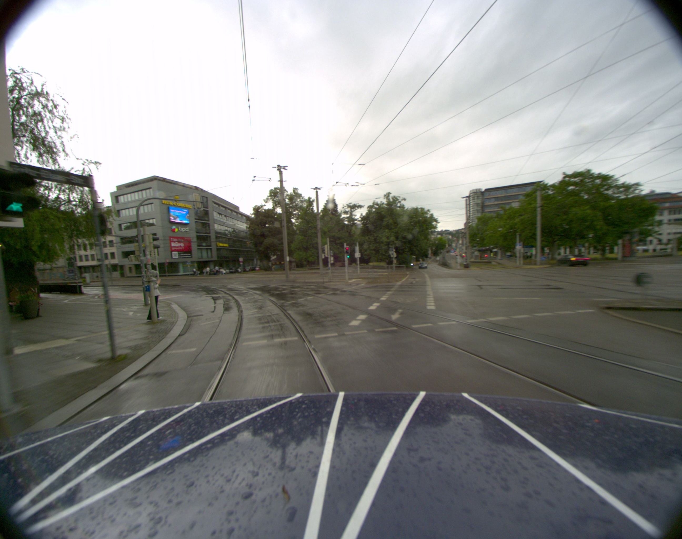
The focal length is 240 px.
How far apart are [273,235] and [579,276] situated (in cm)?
4793

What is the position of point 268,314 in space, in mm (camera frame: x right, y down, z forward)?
(-2750, 1570, 8938)

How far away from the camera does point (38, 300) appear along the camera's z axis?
10127mm

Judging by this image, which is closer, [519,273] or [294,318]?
[294,318]

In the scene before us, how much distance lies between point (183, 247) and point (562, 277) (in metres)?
62.1

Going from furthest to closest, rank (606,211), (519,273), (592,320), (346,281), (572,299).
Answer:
(606,211) → (519,273) → (346,281) → (572,299) → (592,320)

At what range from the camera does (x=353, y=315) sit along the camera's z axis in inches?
314

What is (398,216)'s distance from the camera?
164 feet

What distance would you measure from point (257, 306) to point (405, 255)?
50.3 meters

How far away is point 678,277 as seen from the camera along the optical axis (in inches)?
627

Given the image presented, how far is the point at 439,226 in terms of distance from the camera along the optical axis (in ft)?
195

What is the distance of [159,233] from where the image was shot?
47.7m

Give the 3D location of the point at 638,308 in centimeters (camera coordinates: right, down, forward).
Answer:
(815, 100, 658)

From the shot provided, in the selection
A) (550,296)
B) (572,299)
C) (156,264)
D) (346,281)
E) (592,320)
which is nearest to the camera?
(592,320)

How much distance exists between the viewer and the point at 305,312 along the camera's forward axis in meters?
8.90

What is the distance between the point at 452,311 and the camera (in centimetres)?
777

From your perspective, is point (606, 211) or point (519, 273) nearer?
point (519, 273)

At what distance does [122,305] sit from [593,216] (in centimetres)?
5272

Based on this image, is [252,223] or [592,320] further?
[252,223]

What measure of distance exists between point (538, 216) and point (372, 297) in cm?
4205

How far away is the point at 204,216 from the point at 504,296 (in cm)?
6115

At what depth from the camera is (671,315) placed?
5.90 metres

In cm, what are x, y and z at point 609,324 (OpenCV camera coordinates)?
(641, 125, 575)
